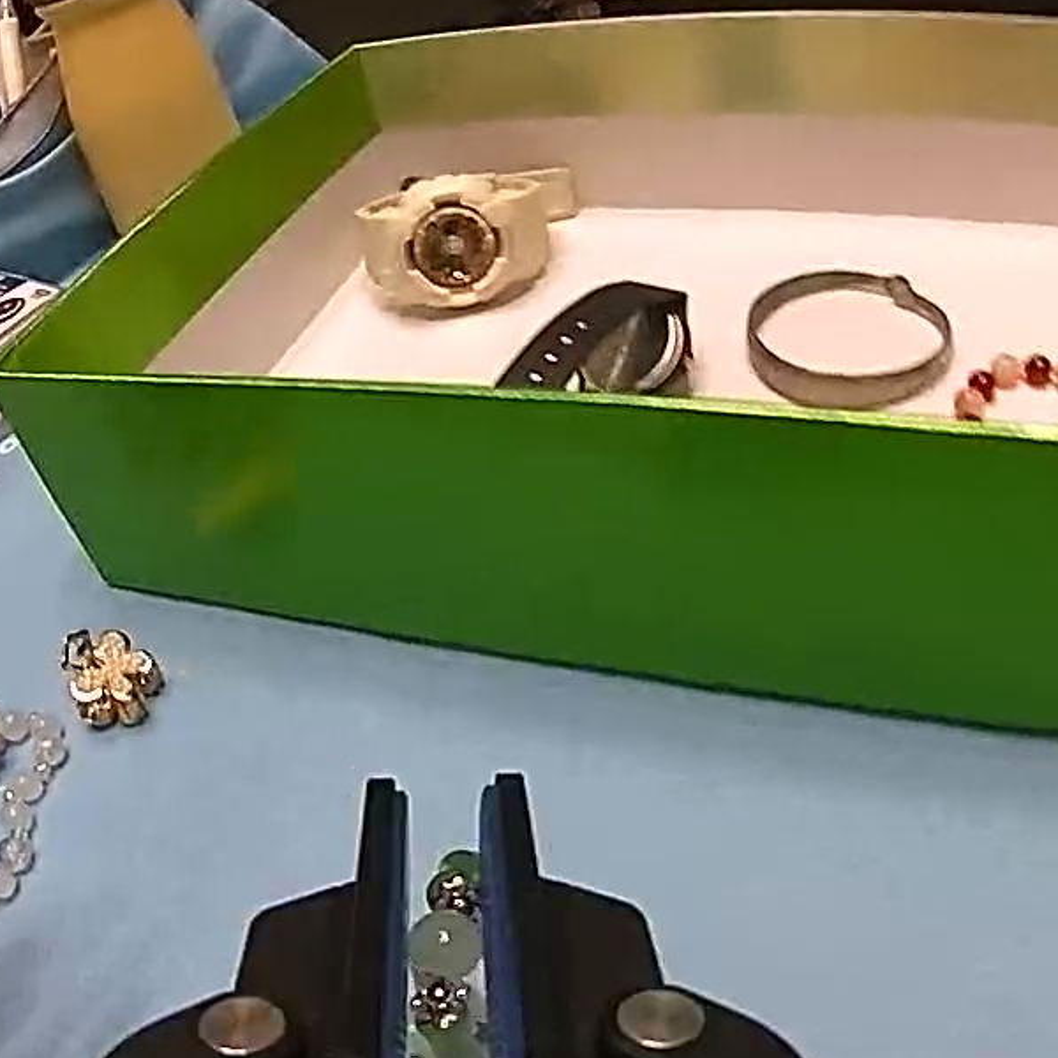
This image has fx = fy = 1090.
**Going from the box seen at <237, 432> to the cream watch seen at <462, 242>, what are the camera-frame left/right, up/down and forward/back distances?**
right by 4.7 cm, then up by 7.1 cm, then forward by 11.7 cm

**Can you confirm whether the cream watch is wider than 6 cm? Yes or no?**
no

